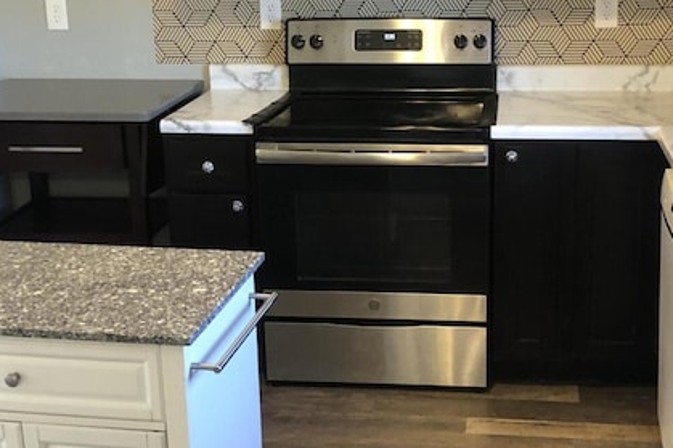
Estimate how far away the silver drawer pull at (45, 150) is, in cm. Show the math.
Edges: (8, 149), (83, 150)
Physical size ≈ 23.7 cm
Size in the image = sqrt((83 - 8)^2 + (150 - 149)^2) = 75 px
Focal length ≈ 1080 px
Depth = focal length * physical size / size in the image = 1080 * 23.7 / 75 = 341.3 cm
